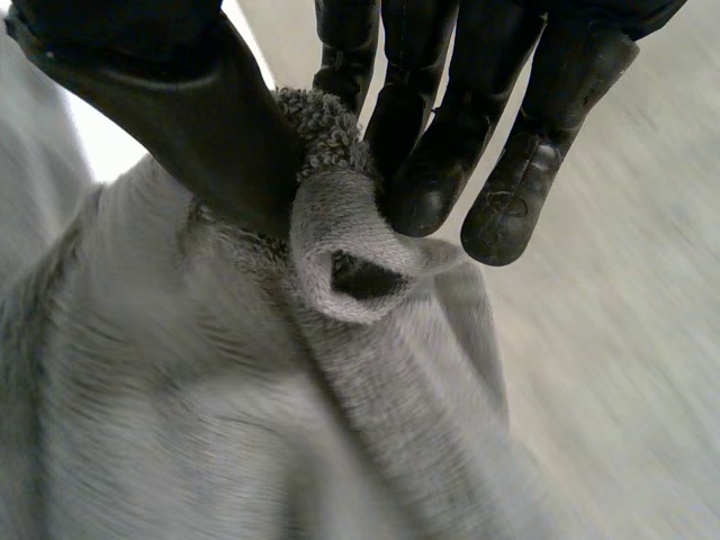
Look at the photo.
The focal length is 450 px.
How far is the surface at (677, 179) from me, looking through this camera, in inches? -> around 20.8in
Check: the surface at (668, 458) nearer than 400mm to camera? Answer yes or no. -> no
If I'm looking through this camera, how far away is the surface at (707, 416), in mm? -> around 516mm
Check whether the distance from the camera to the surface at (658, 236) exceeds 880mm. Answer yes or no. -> no
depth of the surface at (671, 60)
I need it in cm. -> around 53.2cm
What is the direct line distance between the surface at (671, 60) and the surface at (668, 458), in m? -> around 0.482m
